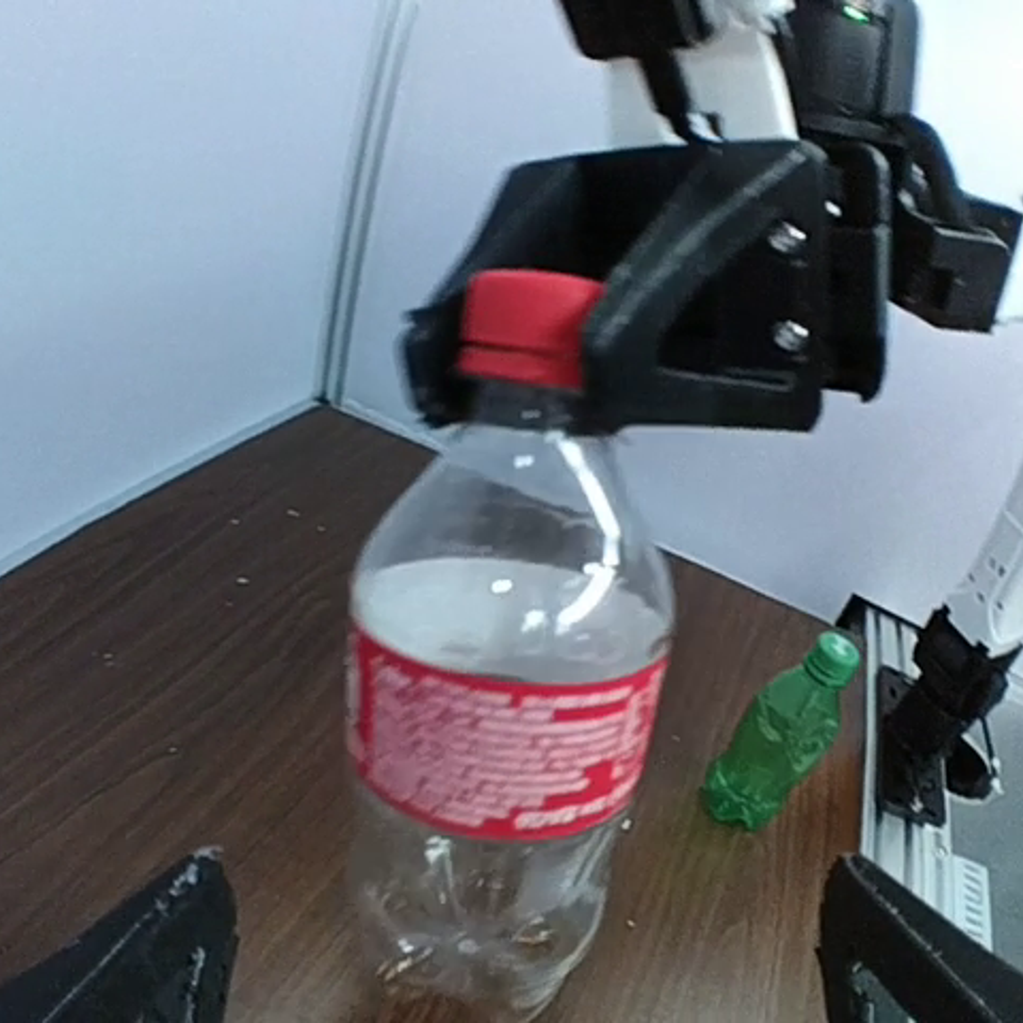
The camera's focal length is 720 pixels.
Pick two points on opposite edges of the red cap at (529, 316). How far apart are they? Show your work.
Real size ≈ 1.9 cm
Endpoints: (520, 381), (537, 272)
Size in pixels = √((537 − 520)² + (381 − 272)²) = 110 px
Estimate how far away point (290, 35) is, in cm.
56.7
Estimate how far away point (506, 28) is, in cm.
64.8
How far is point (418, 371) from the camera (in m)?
0.12
